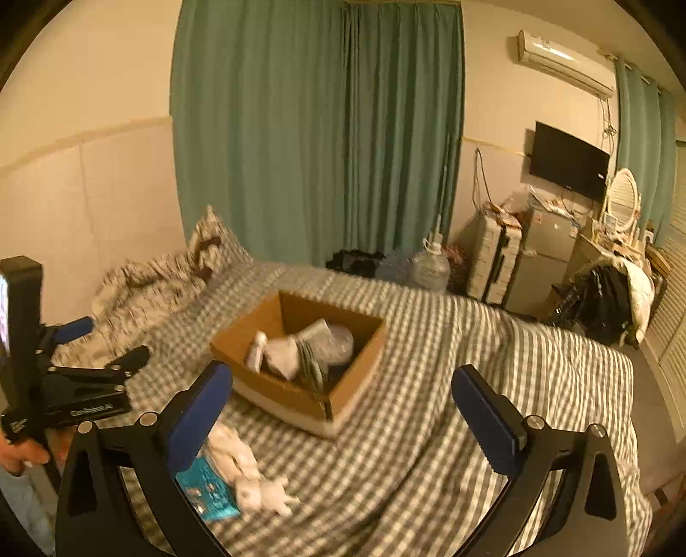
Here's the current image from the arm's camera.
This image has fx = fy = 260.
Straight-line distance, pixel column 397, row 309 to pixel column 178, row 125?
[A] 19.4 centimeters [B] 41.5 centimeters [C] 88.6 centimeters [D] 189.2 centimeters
[C]

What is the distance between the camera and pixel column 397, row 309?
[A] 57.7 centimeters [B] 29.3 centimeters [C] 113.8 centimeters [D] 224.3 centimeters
[A]

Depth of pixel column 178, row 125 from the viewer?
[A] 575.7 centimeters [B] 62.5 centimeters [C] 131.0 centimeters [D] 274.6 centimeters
[B]

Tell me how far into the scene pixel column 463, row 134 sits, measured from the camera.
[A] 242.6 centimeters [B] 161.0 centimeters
[B]

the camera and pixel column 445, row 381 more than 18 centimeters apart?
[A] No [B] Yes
[B]

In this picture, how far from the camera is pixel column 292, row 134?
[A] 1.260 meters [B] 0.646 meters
[A]

